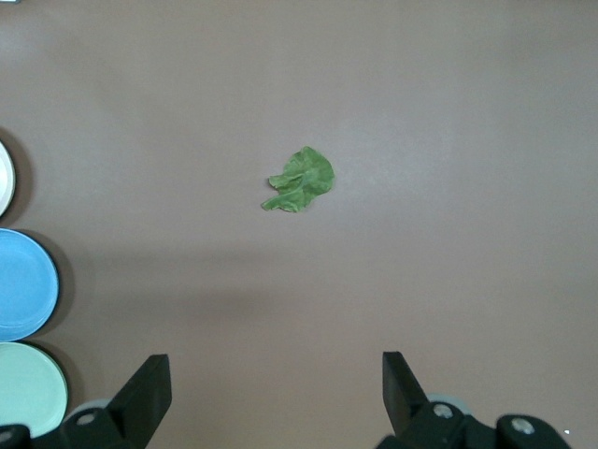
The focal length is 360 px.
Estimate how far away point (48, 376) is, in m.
0.639
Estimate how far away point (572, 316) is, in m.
0.648
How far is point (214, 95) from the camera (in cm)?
62.4
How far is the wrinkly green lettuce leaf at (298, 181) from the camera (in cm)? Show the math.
Actual span ≈ 13.7 cm
Edge pixels: (263, 206), (327, 161)
Span in pixels = √((327 - 263)² + (206 - 161)²) = 78 px
Distance from the camera = focal length · actual span / span in pixels = 360 · 13.7 / 78 = 63.2 cm
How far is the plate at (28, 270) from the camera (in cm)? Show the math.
Actual span ≈ 16.9 cm
Edge pixels: (29, 238), (29, 334)
Span in pixels = 334 - 238 = 96 px
Distance from the camera = focal length · actual span / span in pixels = 360 · 16.9 / 96 = 63.4 cm
